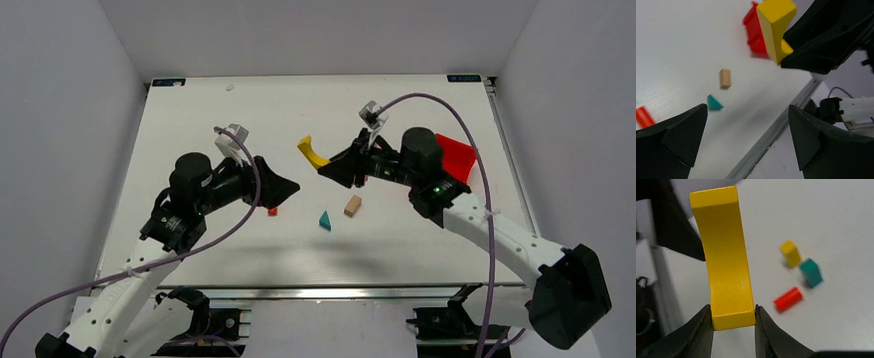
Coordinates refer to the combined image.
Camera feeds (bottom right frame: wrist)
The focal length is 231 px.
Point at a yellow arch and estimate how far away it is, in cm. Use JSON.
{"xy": [724, 252], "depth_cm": 13.8}
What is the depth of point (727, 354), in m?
0.430
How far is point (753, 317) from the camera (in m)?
0.129
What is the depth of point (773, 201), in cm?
58.7
